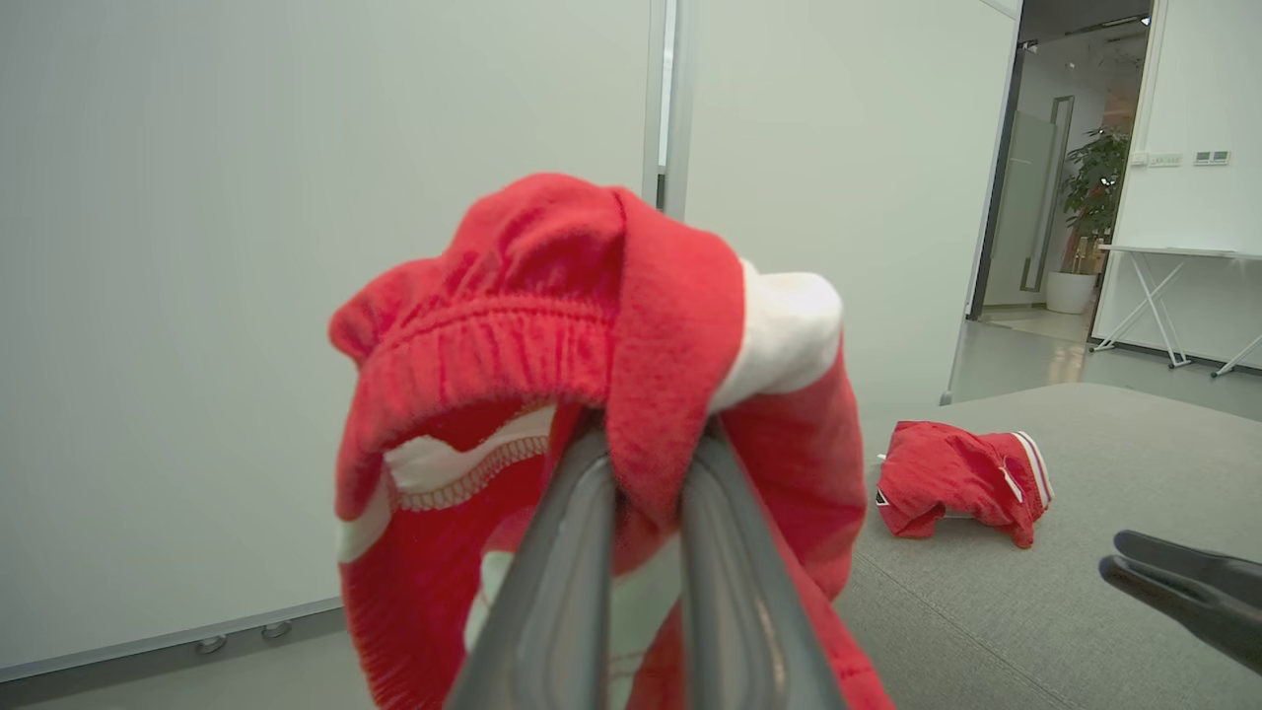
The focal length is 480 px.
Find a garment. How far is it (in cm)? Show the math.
Pixel: (952, 471)
Edge pixels: (881, 475), (1053, 494)
Apparent size = sqrt((1053 - 881)^2 + (494 - 475)^2) = 173 px
Physical size: about 16.9 cm
Depth = focal length * physical size / apparent size = 480 * 16.9 / 173 = 46.9 cm
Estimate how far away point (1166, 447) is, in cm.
67.2
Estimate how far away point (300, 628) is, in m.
0.747
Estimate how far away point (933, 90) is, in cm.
110.3
